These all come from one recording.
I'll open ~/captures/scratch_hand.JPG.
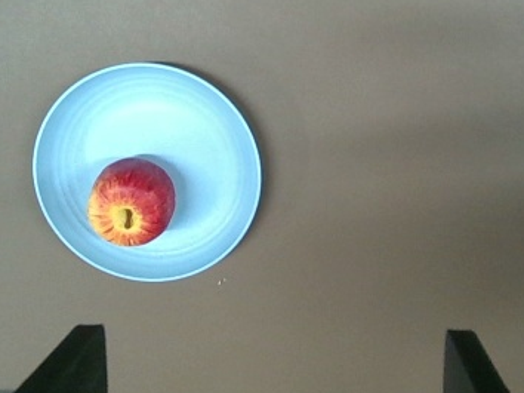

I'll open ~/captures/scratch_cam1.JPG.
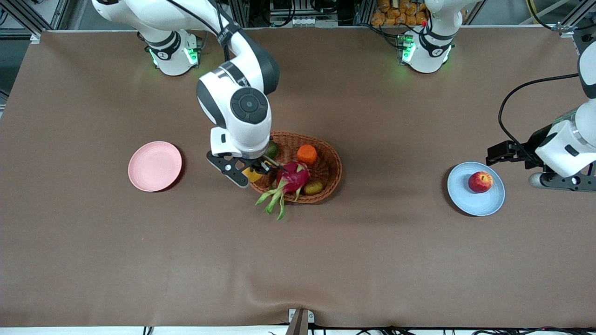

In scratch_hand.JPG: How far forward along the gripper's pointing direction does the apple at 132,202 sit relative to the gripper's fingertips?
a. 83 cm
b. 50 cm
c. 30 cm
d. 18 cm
c
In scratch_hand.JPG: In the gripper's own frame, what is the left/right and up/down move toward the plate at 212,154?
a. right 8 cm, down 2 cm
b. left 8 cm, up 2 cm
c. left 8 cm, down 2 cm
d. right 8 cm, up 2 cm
b
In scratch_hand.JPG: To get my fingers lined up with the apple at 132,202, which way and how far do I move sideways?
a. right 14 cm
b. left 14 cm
b
